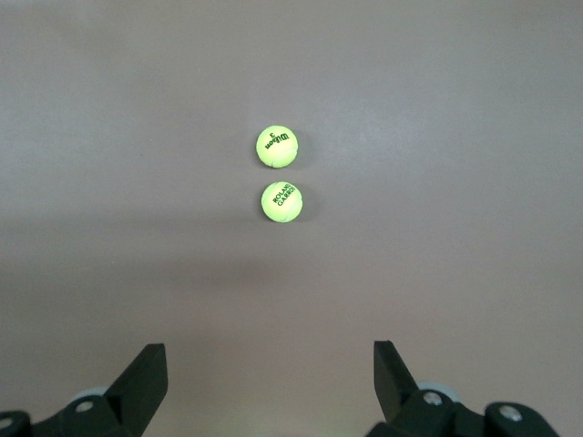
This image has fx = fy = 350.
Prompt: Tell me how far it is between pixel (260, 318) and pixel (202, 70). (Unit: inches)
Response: Somewhere around 18.0 inches.

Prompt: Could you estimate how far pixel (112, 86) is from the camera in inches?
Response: Looks like 23.9 inches.

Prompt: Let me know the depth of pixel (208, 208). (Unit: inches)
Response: Close to 25.0 inches.

